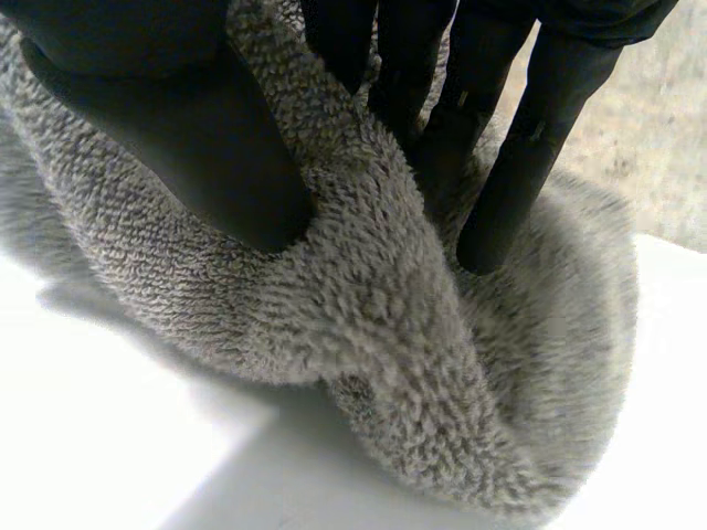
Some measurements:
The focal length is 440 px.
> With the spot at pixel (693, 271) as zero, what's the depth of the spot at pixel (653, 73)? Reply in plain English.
Along the optical axis, the spot at pixel (653, 73) is offset behind the spot at pixel (693, 271) by 88 millimeters.
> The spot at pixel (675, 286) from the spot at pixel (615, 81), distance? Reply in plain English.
Between the spot at pixel (675, 286) and the spot at pixel (615, 81), the distance is 311 millimeters.
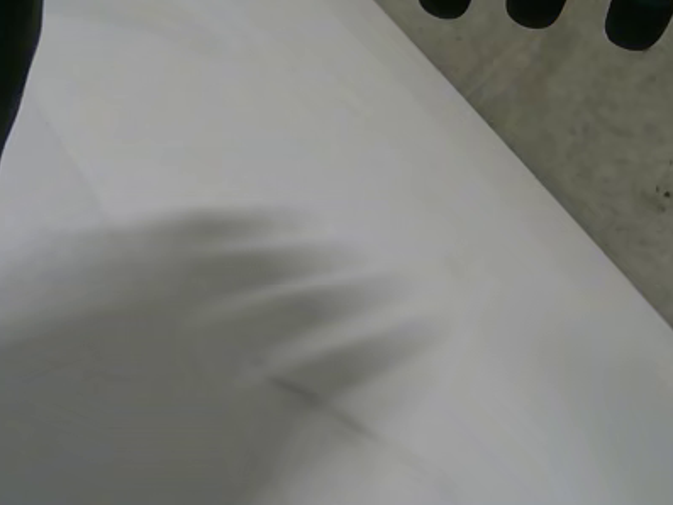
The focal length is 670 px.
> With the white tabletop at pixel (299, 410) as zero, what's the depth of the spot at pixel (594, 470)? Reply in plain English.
Along the optical axis, the spot at pixel (594, 470) is offset behind the white tabletop at pixel (299, 410) by 102 millimeters.
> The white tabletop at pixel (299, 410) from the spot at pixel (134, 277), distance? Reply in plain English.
Between the white tabletop at pixel (299, 410) and the spot at pixel (134, 277), the distance is 65 millimeters.
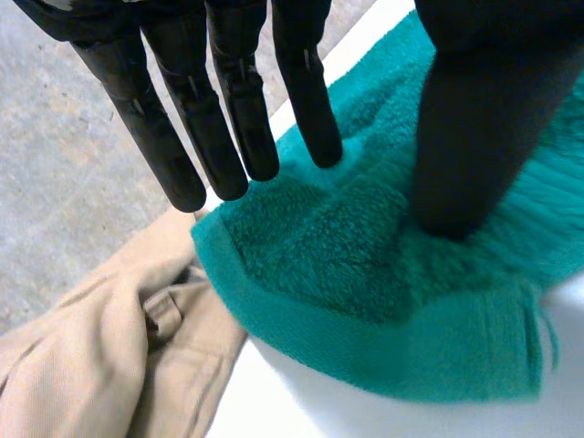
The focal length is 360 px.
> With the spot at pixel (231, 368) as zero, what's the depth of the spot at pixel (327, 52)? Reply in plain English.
Along the optical axis, the spot at pixel (327, 52) is offset behind the spot at pixel (231, 368) by 418 millimeters.
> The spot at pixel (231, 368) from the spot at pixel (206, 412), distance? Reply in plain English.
Between the spot at pixel (231, 368) and the spot at pixel (206, 412), the distance is 19 millimeters.
